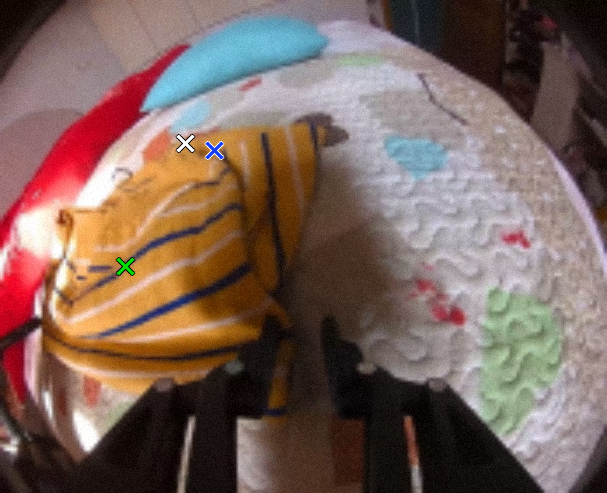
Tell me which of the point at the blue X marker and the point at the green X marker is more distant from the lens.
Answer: I'd go with the point at the blue X marker.
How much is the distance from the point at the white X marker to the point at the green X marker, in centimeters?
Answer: 18.1 cm or so.
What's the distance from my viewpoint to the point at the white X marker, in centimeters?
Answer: About 23.8 cm.
